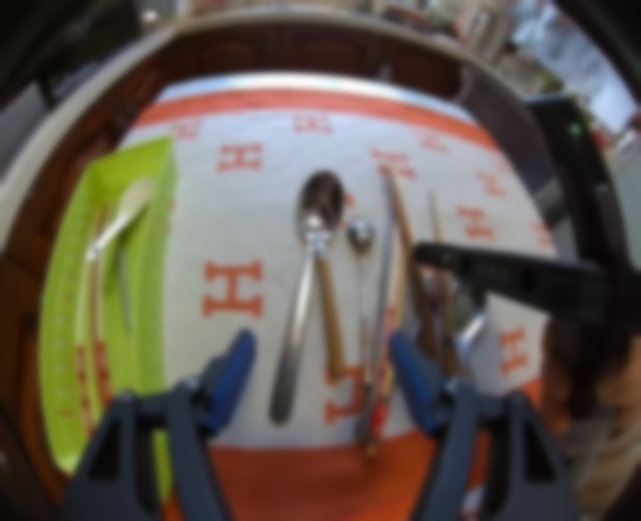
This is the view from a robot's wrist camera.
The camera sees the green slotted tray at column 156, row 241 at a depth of 6.4 inches.
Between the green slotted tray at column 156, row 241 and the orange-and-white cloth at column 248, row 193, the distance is 3.8 inches.
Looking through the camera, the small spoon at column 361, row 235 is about 8.3 inches away.
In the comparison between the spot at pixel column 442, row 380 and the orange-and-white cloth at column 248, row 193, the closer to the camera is the spot at pixel column 442, row 380.
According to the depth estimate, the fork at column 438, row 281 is 8.0 inches from the camera.
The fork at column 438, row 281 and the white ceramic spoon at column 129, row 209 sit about 11.8 inches from each other.
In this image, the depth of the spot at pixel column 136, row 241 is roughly 7.2 inches.
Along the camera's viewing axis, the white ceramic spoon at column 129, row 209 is 7.1 inches out.
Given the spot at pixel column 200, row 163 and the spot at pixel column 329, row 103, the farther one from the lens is the spot at pixel column 329, row 103.
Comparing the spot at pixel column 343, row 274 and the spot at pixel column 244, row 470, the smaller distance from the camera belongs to the spot at pixel column 244, row 470.
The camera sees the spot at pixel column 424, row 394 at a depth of 2.9 inches.
